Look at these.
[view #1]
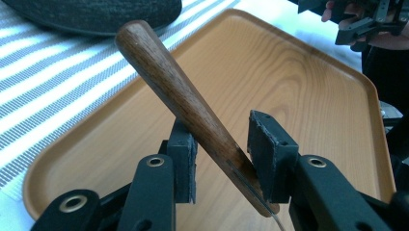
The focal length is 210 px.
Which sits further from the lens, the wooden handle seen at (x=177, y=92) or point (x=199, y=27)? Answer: point (x=199, y=27)
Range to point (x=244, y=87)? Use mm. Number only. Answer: 250
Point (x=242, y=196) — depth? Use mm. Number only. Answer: 166
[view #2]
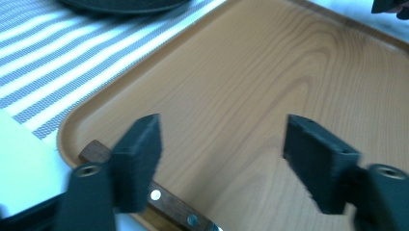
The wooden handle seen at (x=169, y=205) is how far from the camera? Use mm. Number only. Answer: 127
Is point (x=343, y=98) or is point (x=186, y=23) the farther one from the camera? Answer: point (x=186, y=23)
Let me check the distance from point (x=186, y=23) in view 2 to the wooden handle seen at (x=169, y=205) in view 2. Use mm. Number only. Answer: 224
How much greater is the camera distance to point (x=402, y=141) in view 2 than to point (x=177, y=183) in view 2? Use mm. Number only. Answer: 53
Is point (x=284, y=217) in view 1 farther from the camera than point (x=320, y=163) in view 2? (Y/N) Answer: Y
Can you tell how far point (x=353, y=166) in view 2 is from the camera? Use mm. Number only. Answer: 69
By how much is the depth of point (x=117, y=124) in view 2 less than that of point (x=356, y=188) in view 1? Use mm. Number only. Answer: 37
